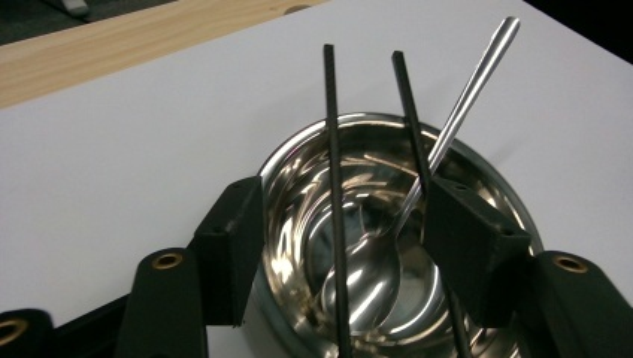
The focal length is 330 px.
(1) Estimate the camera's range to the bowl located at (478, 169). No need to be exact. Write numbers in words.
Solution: Seventeen centimetres
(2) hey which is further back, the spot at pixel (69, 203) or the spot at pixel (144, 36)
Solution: The spot at pixel (144, 36)
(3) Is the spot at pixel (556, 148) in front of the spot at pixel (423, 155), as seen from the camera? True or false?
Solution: False
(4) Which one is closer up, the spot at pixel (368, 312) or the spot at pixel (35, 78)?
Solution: The spot at pixel (368, 312)
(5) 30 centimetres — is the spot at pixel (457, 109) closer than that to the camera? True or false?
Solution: True
